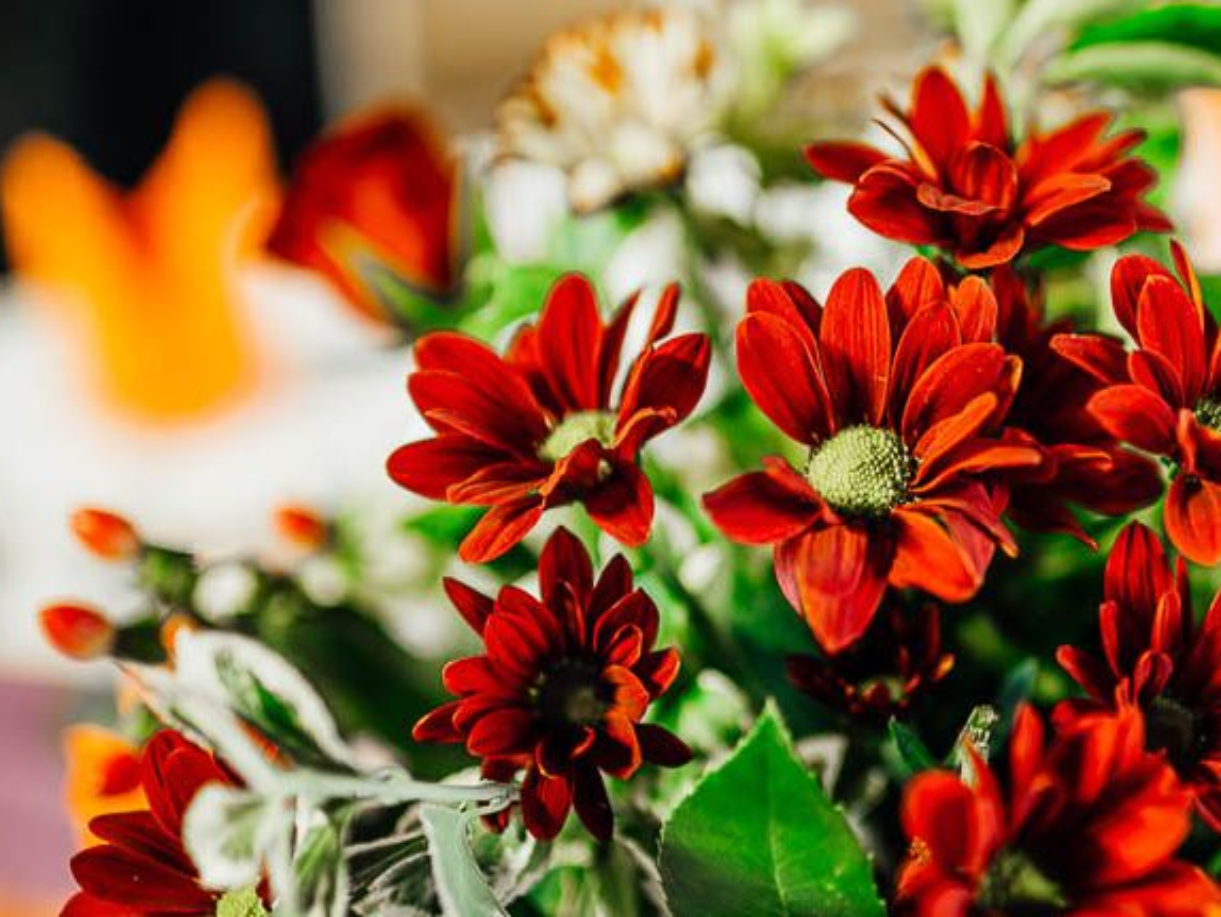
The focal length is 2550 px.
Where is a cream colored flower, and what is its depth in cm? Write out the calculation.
Location: (617, 103)
Edge pixels: (500, 156), (717, 49)
Size in pixels = sqrt((717 - 500)^2 + (156 - 49)^2) = 242 px
Actual size ≈ 4.6 cm
Depth = focal length * actual size / size in pixels = 2550 * 4.6 / 242 = 48.5 cm
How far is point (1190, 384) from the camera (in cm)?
36.7
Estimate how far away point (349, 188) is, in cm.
52.6
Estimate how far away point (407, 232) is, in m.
0.520
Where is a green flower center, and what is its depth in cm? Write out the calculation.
Location: (862, 471)
Edge pixels: (809, 471), (913, 471)
Size in pixels = 913 - 809 = 104 px
Actual size ≈ 1.5 cm
Depth = focal length * actual size / size in pixels = 2550 * 1.5 / 104 = 36.8 cm
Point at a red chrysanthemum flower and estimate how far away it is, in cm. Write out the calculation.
Location: (877, 441)
Edge pixels: (847, 645), (915, 258)
Size in pixels = sqrt((915 - 847)^2 + (645 - 258)^2) = 393 px
Actual size ≈ 5.6 cm
Depth = focal length * actual size / size in pixels = 2550 * 5.6 / 393 = 36.3 cm
